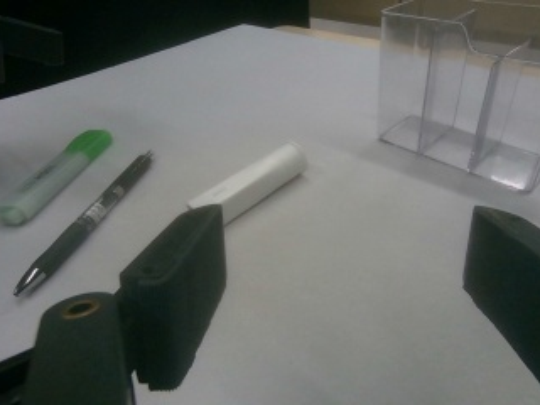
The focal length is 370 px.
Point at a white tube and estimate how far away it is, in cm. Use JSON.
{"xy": [250, 183], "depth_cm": 24.5}
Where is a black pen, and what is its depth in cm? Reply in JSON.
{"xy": [85, 223], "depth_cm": 24.3}
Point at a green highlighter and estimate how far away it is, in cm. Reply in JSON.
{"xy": [49, 178], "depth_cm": 28.1}
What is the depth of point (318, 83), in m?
0.423
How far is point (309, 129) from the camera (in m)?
0.341
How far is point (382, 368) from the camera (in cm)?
16.3
